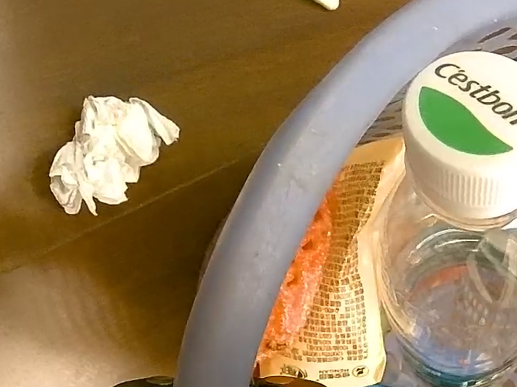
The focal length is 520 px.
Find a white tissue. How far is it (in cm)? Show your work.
Position in the image: (117, 135)
Endpoints: (59, 203), (145, 101)
Apparent span = sqrt((145 - 59)^2 + (203 - 101)^2) = 133 px
True span ≈ 6.3 cm
Distance from the camera = focal length * true span / apparent span = 520 * 6.3 / 133 = 24.6 cm
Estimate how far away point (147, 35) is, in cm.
25.5
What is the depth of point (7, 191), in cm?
22.6
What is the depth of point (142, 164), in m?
0.243
